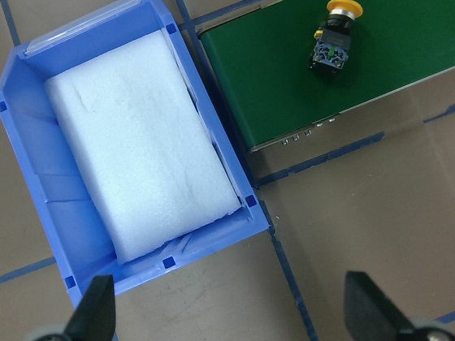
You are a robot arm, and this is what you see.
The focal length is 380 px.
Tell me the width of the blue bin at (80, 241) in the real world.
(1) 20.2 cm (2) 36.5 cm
1
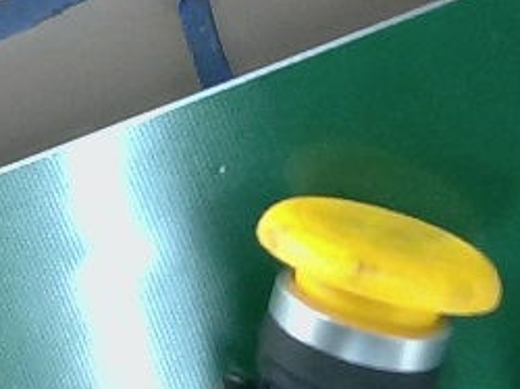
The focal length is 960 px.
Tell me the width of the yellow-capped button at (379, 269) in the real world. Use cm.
2.1 cm
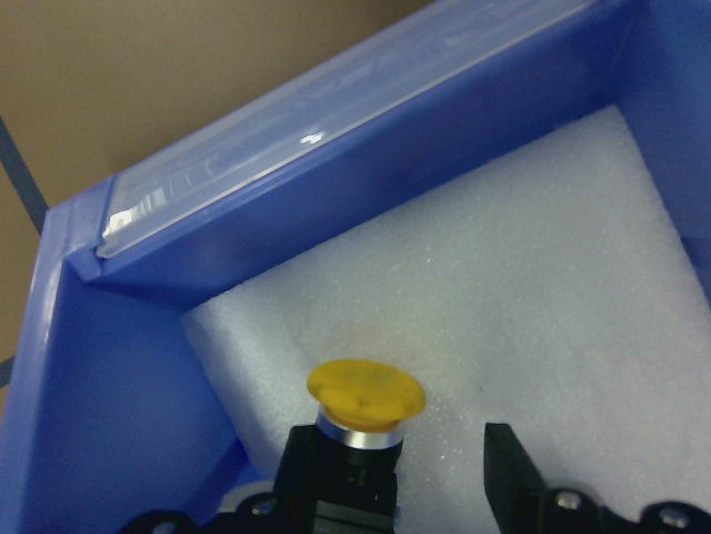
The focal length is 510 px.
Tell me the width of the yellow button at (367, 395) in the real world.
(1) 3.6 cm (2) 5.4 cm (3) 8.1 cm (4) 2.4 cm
1
